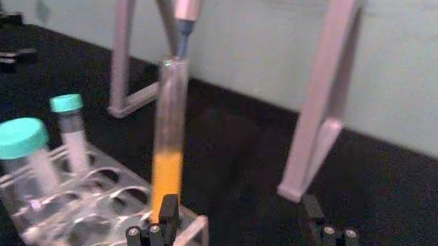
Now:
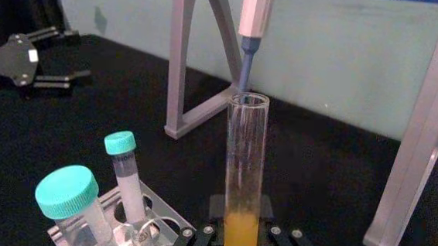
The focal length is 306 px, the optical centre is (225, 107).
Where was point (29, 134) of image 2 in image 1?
out of view
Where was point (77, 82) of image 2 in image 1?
[22, 59]
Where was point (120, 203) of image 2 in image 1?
[65, 159]
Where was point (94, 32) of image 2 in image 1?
[35, 22]
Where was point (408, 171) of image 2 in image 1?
[308, 127]
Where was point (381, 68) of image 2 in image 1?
[298, 56]
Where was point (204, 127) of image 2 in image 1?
[147, 108]
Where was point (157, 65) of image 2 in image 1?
[101, 52]
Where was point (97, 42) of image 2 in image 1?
[39, 32]
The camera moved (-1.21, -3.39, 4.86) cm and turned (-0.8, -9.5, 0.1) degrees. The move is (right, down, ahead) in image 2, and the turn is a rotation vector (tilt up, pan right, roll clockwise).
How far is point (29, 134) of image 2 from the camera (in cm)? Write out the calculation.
In image 1: out of view, so can't triangulate
Depth by eye ≈ 44.6 cm
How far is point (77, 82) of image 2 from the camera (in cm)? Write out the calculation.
In image 1: (22, 59)
Lens distortion: small
With the camera's turn undone = (22, 59) rotated by (0.8, 9.5, -0.1) degrees = (88, 59)
Disparity in y = 59 - 82 = -23 px
Pixels from centre = 59 - 107 = -48 px
Depth = (focal length * move down - pixels from centre * move ahead) / disparity = (306 * (-3.39) - (-48) * 4.86) / (-23) = (-1037.34 - (-233.28)) / (-23) = -804.06 / (-23) = 35.0 cm
